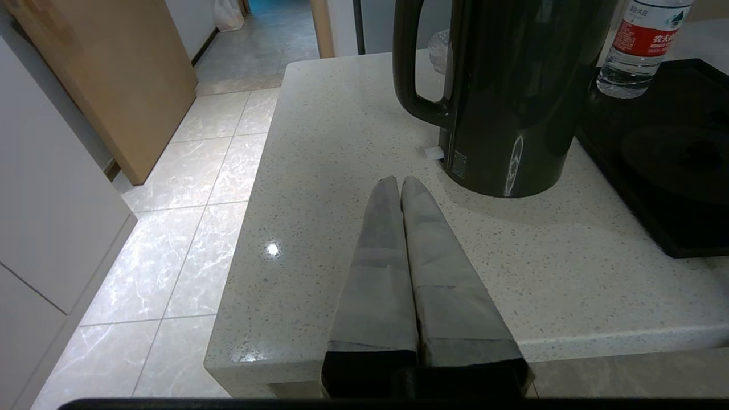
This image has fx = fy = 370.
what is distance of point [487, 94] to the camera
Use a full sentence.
From the lens, point [487, 94] is about 33.3 centimeters away.
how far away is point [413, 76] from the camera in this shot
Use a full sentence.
Point [413, 76] appears at a camera distance of 34.3 centimeters.
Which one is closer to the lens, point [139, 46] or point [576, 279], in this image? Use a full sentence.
Between point [139, 46] and point [576, 279], the one more in the foreground is point [576, 279].
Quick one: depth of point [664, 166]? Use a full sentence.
The camera sees point [664, 166] at a depth of 38.9 centimeters.
